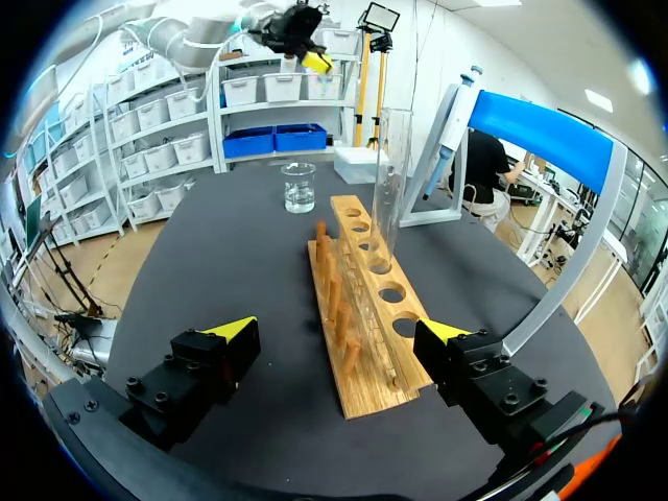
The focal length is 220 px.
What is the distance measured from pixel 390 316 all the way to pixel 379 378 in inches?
2.92

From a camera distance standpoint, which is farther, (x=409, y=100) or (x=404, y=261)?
(x=409, y=100)

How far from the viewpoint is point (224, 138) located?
5.113ft

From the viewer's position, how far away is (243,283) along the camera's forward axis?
0.27 metres

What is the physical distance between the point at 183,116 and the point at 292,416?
202.9cm

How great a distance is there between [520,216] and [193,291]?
11.062ft

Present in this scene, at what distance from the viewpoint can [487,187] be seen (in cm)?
124.4

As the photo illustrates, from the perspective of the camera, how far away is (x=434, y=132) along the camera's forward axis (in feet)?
0.99

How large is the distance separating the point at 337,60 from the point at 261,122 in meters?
1.00

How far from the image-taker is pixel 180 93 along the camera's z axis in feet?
3.53

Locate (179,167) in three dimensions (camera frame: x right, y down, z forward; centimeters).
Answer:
(-136.1, -65.4, 143.7)

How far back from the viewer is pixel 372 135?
2169mm

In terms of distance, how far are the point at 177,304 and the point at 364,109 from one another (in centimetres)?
234.7

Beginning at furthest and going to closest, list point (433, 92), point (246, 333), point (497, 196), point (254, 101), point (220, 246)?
point (433, 92) → point (254, 101) → point (497, 196) → point (220, 246) → point (246, 333)

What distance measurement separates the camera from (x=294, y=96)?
1.37 m

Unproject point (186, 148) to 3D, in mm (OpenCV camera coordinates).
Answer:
(-1248, -782, 1366)

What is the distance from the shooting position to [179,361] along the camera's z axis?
55 mm

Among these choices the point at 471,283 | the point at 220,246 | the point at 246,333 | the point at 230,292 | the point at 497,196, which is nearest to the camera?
the point at 246,333

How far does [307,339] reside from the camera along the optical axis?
0.21m

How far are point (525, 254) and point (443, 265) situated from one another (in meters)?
1.77

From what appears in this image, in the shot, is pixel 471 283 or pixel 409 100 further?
pixel 409 100

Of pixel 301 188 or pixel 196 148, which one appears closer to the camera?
pixel 301 188

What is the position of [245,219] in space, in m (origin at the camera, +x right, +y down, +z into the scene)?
(-0.176, -0.046, 0.392)
